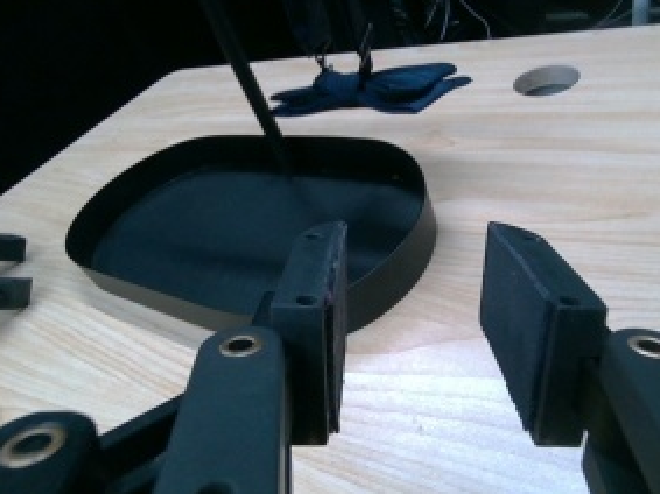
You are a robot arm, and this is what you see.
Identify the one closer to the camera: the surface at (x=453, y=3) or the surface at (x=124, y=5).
surface at (x=124, y=5)

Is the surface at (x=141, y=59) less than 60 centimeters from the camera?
Nope

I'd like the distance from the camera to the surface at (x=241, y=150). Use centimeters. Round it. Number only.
43

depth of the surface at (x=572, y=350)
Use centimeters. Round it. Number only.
7

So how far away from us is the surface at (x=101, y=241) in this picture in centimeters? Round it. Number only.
43

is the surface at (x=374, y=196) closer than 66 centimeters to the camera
Yep

